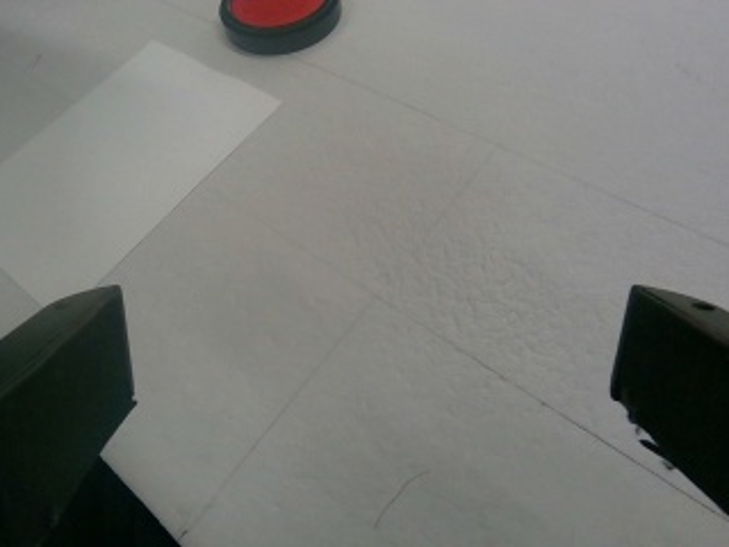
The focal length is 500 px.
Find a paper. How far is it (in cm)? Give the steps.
Position in the image: (62, 210)
Edges: (2, 266), (206, 67)
Size in the image = sqrt((206 - 2)**2 + (266 - 67)**2) = 285 px
True size ~ 14.6 cm
Depth = focal length * true size / size in the image = 500 * 14.6 / 285 = 25.6 cm
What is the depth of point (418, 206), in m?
0.210
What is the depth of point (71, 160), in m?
0.252
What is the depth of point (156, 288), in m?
0.207
